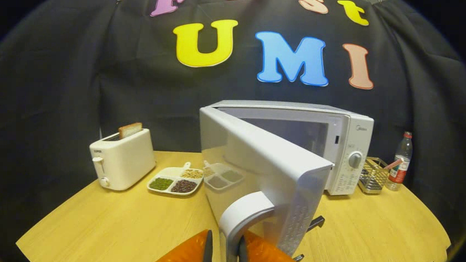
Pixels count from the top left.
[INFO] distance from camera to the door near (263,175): 12.5cm
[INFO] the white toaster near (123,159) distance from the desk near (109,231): 22.8cm
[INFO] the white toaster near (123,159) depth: 42.6cm
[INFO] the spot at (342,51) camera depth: 70.1cm
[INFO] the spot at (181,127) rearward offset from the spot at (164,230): 50.8cm
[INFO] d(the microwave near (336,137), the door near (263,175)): 32.8cm
